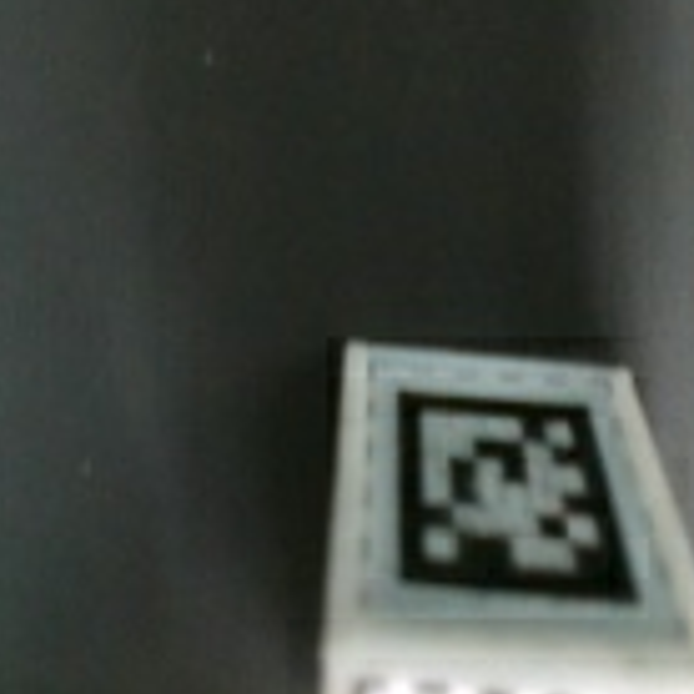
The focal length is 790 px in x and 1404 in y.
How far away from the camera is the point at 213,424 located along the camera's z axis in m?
0.088

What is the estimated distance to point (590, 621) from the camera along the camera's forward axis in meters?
0.061

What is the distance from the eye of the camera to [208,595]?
0.093m

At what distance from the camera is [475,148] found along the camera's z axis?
0.079 meters

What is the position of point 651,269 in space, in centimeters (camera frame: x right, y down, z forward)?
(3.1, -0.5, 8.1)

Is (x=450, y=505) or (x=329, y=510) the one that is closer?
(x=450, y=505)

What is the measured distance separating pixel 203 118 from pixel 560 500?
0.132 ft

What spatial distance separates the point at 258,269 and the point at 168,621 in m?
0.028

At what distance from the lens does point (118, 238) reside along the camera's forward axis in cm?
8.3

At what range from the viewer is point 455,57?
77mm

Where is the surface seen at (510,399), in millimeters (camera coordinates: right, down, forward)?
(17, 3, 80)

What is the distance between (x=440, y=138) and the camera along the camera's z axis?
79 mm

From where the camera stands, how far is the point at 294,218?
0.082 meters

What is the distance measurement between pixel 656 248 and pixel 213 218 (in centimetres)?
4.5

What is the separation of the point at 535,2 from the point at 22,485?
0.206 ft

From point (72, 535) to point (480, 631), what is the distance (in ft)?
0.172

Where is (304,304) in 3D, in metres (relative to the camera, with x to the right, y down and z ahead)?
(-0.005, -0.003, 0.084)

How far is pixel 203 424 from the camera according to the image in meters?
0.088

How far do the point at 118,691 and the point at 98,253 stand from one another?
32 mm
